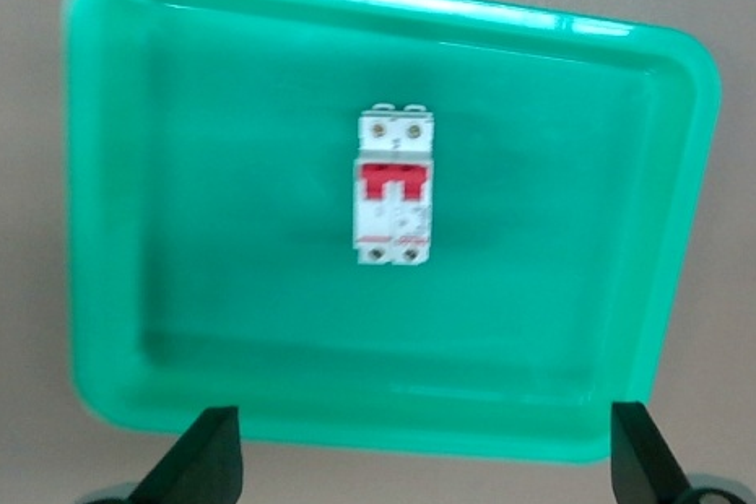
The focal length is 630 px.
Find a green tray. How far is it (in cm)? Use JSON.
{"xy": [223, 78], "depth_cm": 33.7}
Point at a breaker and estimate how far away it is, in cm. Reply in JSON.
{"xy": [395, 139], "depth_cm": 30.7}
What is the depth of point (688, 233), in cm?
34.3
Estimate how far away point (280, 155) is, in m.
0.349
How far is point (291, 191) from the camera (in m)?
0.355
